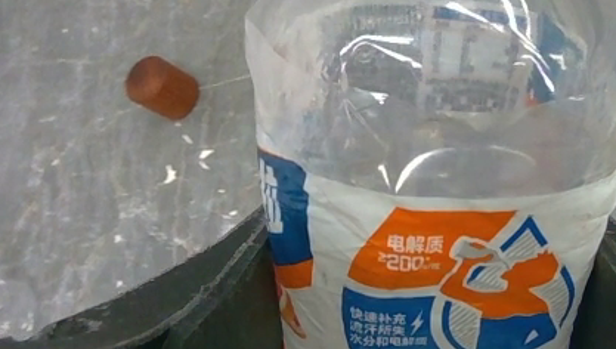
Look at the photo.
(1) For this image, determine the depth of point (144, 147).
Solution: 40.5 centimeters
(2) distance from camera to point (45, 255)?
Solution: 41.8 centimeters
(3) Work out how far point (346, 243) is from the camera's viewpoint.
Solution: 9.4 centimeters
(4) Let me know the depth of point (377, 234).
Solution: 9.0 centimeters
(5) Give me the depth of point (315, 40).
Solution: 9.0 centimeters
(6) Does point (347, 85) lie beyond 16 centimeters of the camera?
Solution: no
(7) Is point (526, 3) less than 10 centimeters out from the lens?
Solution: yes
